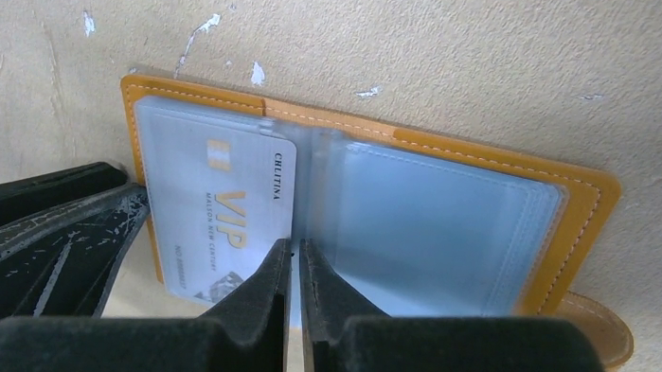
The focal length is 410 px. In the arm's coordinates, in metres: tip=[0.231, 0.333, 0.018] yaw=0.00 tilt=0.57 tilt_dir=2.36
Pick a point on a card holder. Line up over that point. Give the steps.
Card holder: at (455, 223)
Going straight down, the gripper lands at: (305, 233)
Gap right in the image ≈ 0.052 m
Gap up in the image ≈ 0.023 m
Image right, in the arm's axes = (cos(yaw), sin(yaw)) = (cos(0.00), sin(0.00)) = (1.000, 0.000)
Image up, in the arm's axes = (-sin(yaw), cos(yaw)) = (0.000, 1.000)
Move = gap right × image right + gap up × image up = 0.052 × (1.000, 0.000) + 0.023 × (0.000, 1.000) = (0.052, 0.023) m
Target = tip + move = (0.231, 0.333) + (0.052, 0.023) = (0.283, 0.356) m
Length of the move = √(0.052² + 0.023²) = 0.057 m
Lined up to begin with (within 0.02 m)? 0.057 ≥ 0.02, so no
